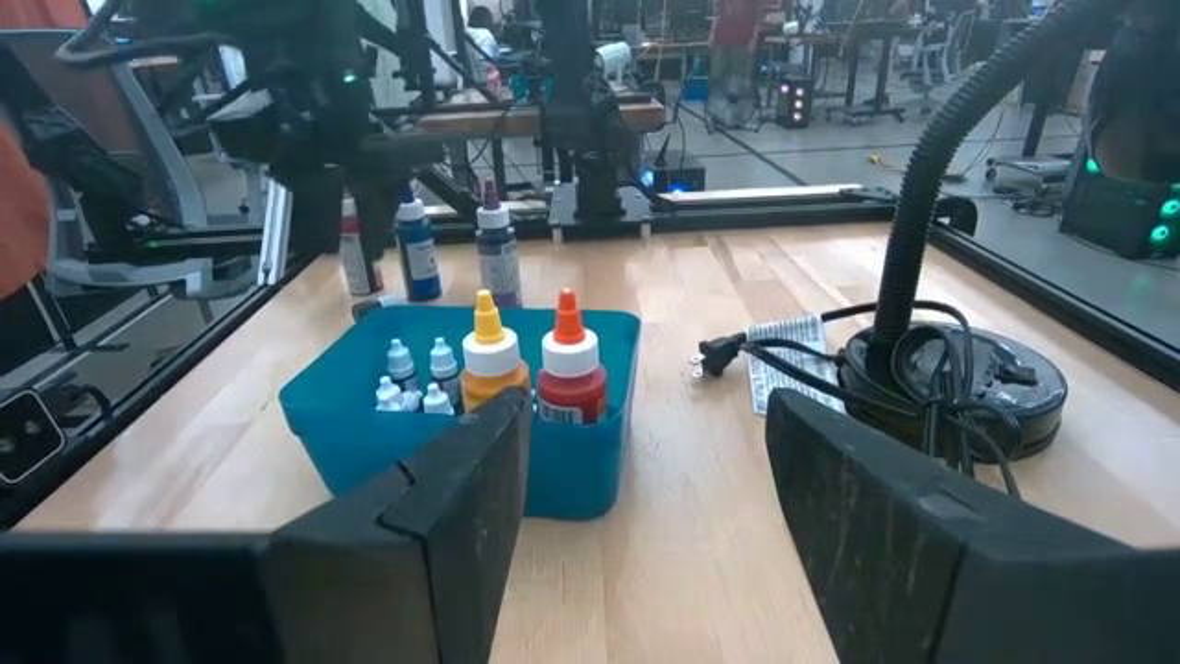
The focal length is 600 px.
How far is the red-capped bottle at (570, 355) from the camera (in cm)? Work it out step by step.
Real size: about 2.5 cm
Endpoints: (542, 355), (598, 355)
Size in the image = 598 - 542 = 56 px
Distance from the camera = focal length * real size / size in the image = 600 * 2.5 / 56 = 26.8 cm
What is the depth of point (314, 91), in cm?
40.5
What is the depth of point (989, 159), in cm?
373.2
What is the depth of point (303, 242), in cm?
72.3
